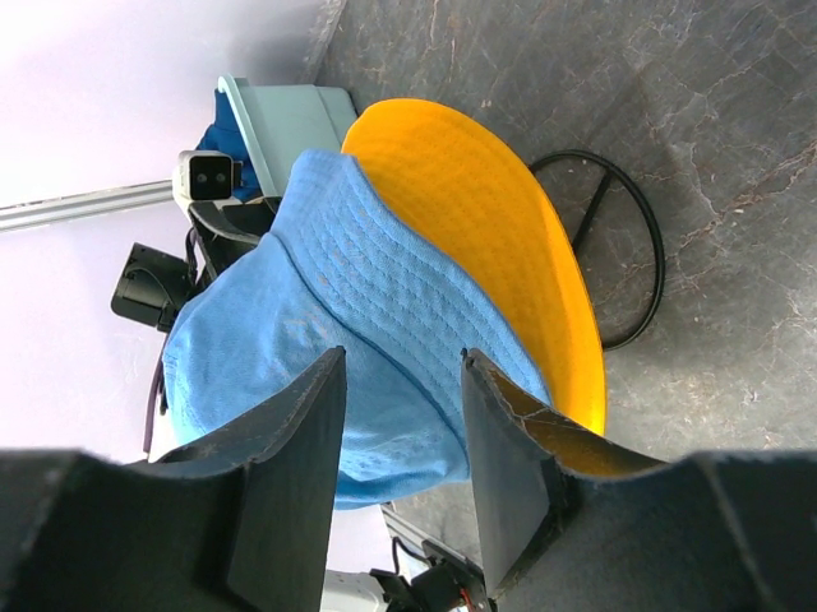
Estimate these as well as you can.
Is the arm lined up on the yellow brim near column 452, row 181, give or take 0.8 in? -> nope
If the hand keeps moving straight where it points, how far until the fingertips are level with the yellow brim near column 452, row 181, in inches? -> 4.8
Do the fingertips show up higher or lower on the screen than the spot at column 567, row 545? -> higher
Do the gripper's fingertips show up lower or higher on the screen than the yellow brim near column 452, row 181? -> lower
